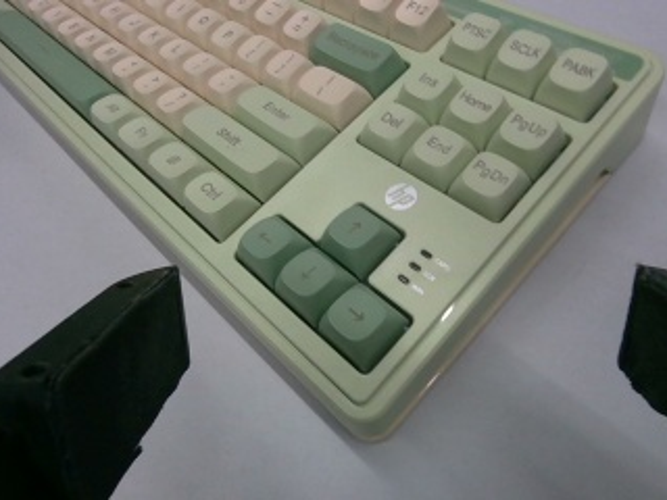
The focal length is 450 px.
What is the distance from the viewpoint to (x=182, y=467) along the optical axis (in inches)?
5.25

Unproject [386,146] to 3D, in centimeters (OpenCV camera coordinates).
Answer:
(1.7, -3.3, 14.6)

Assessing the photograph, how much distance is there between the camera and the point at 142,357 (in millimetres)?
79

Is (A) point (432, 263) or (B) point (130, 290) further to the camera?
(A) point (432, 263)

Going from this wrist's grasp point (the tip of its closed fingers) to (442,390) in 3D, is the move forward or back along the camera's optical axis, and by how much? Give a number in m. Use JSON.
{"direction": "forward", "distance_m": 0.018}

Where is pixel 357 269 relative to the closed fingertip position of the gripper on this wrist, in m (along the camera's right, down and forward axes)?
(-0.009, -0.003, 0.016)

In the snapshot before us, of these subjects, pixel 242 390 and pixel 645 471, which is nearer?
pixel 645 471

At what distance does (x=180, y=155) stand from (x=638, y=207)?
6.30 inches

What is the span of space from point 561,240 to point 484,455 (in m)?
0.07

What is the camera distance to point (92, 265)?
0.593 ft

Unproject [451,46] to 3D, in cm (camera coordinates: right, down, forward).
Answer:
(4.2, -7.2, 15.7)

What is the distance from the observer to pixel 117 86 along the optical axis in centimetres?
20.0

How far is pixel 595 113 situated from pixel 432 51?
6.2cm

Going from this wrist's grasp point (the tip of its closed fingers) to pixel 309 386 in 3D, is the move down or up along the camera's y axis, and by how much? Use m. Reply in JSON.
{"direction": "down", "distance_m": 0.029}

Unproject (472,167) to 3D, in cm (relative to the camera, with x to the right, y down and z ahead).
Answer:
(4.1, -2.4, 13.1)

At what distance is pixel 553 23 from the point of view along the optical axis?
0.528 feet

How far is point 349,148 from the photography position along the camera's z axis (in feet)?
0.50

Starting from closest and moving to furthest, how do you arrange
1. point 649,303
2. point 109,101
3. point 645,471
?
point 649,303
point 645,471
point 109,101

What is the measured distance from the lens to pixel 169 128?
178mm

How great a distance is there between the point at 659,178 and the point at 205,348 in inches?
6.60

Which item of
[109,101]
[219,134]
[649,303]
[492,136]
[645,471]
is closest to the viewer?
[649,303]

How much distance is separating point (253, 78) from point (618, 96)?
13.2 centimetres

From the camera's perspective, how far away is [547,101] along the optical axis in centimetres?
14.1

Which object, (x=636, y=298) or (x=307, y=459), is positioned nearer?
(x=636, y=298)

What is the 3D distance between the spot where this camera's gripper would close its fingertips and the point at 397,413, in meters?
0.04

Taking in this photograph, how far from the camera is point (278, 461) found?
129 millimetres

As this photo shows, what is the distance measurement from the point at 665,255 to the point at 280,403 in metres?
0.13
